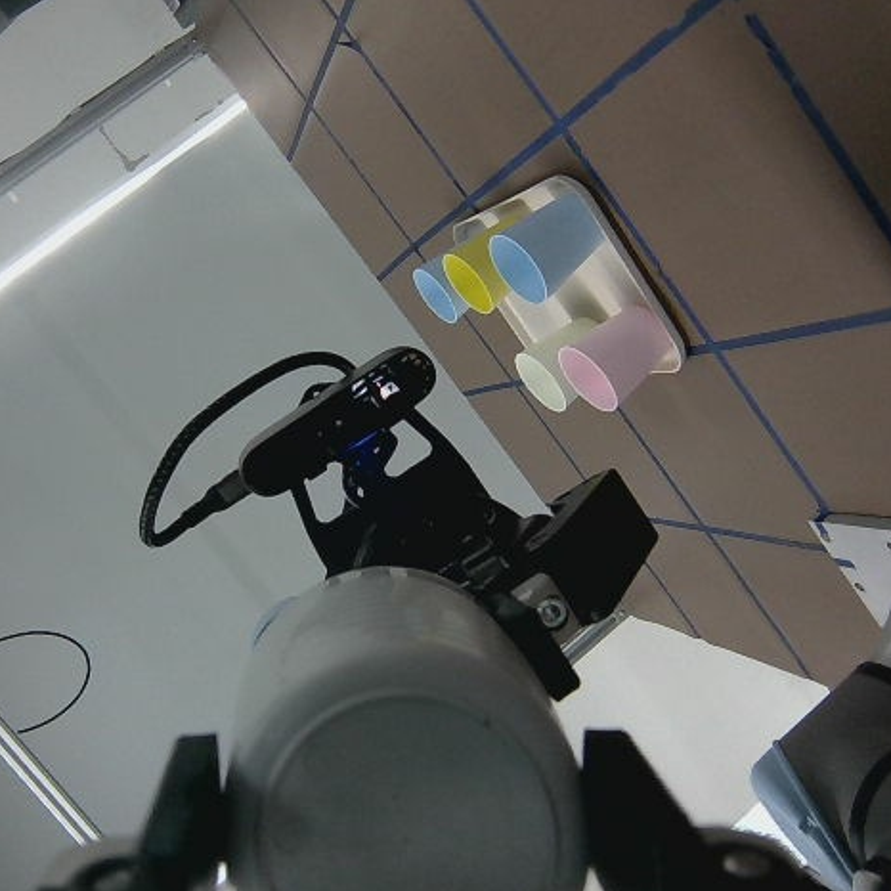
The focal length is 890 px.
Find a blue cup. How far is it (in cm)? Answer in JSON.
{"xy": [431, 278], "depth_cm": 102.1}
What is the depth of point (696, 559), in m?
1.141
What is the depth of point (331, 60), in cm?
106.2
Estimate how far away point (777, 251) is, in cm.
64.9
